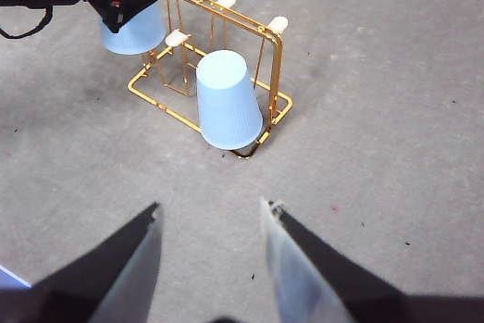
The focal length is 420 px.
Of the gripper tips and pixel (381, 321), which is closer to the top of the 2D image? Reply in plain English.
The gripper tips are closer to the top edge than pixel (381, 321).
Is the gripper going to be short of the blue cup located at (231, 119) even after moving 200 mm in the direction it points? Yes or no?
Yes.
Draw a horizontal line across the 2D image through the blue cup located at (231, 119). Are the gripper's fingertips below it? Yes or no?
Yes.
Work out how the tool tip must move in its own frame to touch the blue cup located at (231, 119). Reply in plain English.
You'd move 15 mm right, 83 mm down and 323 mm forward.
